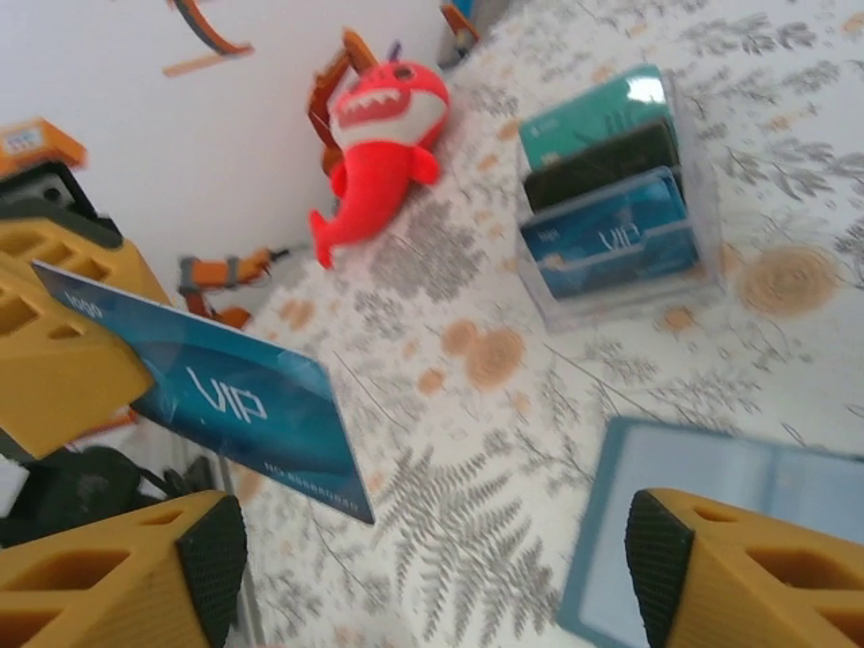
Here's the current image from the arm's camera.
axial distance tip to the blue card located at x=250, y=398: 22 mm.
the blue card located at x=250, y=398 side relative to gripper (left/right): Left.
